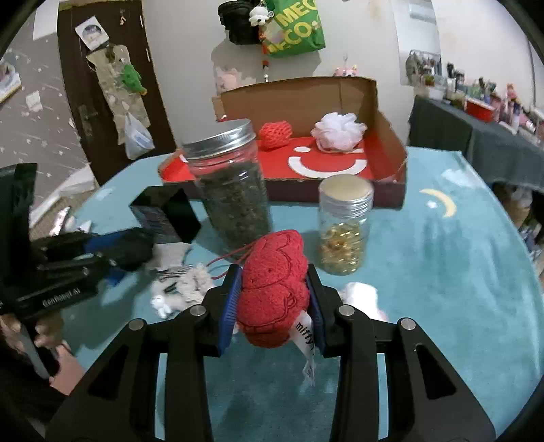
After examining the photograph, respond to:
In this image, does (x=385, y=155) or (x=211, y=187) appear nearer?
(x=211, y=187)

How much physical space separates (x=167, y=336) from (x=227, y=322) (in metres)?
0.03

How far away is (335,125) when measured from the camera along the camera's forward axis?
339 mm

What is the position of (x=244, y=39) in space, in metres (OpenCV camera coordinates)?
(-0.140, -0.984, 0.853)

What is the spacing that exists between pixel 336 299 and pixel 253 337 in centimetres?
4.3

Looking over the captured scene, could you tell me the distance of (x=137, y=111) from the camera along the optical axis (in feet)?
3.74

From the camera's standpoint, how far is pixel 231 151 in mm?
133

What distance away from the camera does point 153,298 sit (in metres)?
0.16

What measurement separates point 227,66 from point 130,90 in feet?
2.32

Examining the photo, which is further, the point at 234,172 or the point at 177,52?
the point at 177,52

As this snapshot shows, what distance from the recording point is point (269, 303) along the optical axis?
89 millimetres

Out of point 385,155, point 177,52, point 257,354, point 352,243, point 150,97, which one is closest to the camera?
point 257,354

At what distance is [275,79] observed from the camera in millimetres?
1091

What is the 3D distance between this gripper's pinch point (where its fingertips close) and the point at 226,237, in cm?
6.6

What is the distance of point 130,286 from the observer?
195mm

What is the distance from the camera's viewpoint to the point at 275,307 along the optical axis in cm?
8.7

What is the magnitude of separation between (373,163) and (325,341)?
0.31 metres

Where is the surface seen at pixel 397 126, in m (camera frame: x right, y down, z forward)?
(0.788, -0.556, 1.032)

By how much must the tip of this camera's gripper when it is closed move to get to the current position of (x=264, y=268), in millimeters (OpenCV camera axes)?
(-4, -10, -24)

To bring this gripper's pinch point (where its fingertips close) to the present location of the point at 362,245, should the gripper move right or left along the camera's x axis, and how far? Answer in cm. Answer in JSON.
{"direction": "right", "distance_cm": 7.4}

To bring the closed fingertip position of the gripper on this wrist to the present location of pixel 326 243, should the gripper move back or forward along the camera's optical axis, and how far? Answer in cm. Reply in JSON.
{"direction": "forward", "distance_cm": 3.0}

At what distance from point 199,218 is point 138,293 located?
0.13 meters

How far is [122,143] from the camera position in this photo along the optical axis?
1.09 m

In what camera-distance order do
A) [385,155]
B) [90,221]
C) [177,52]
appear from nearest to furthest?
1. [385,155]
2. [90,221]
3. [177,52]

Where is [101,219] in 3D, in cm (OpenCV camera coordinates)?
(-36.0, 0.5, 34.1)

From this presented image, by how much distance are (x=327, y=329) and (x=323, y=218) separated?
9.4 cm

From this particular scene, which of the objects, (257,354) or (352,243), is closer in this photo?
(257,354)
